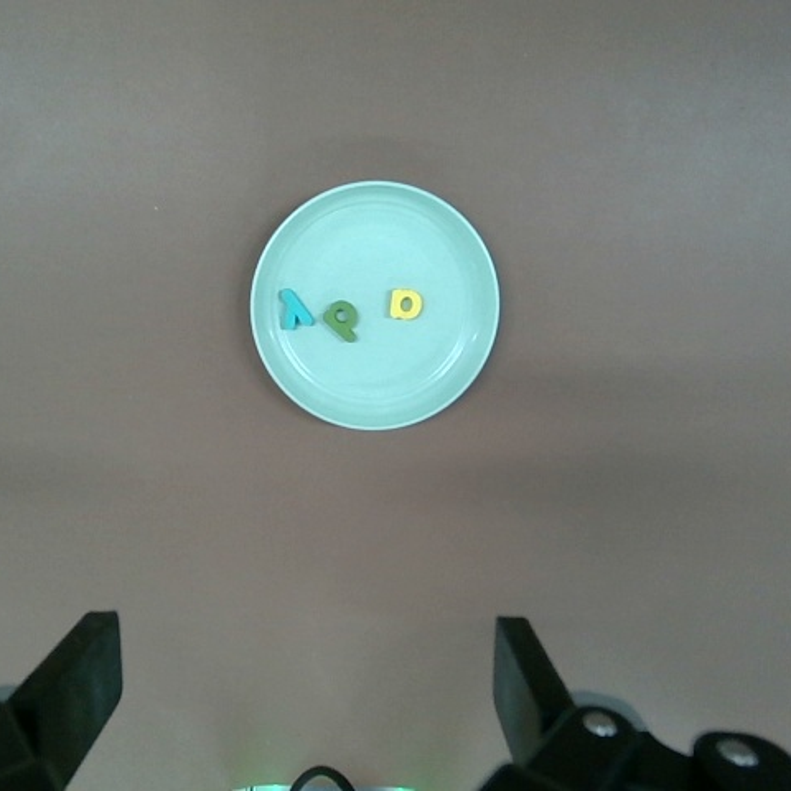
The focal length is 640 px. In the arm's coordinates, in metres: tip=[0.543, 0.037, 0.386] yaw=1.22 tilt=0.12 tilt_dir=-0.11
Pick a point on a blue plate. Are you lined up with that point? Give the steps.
Blue plate: at (368, 243)
Where the gripper would land: (324, 363)
Offset right in the picture: about 0.038 m
Offset up in the picture: about 0.098 m
Picture right, in the arm's axes = (cos(yaw), sin(yaw)) = (cos(1.22), sin(1.22)) = (0.344, 0.939)
Picture up, in the arm's axes = (-sin(yaw), cos(yaw)) = (-0.939, 0.344)
Move = offset right * picture right + offset up * picture up = 0.038 * (0.344, 0.939) + 0.098 * (-0.939, 0.344) = (-0.079, 0.069) m
Target = tip + move = (0.543, 0.037) + (-0.079, 0.069) = (0.464, 0.106) m
Distance to move = sqrt((-0.079)^2 + 0.069^2) = 0.105 m
Lined up (within 0.02 m)? 0.105 >= 0.02, so no
